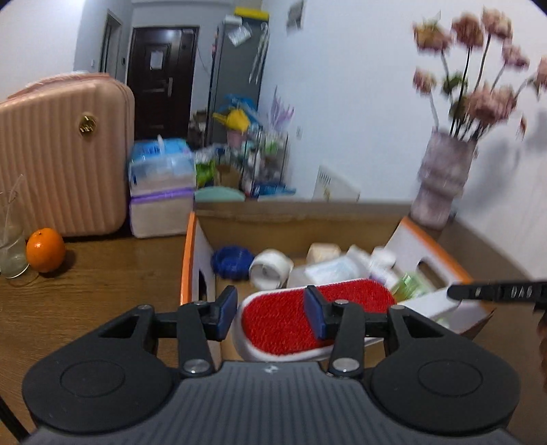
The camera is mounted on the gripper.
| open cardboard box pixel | column 191, row 240 |
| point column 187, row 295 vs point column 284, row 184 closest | Point column 187, row 295 |
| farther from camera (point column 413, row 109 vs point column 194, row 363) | Point column 413, row 109 |
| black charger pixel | Not in this picture |
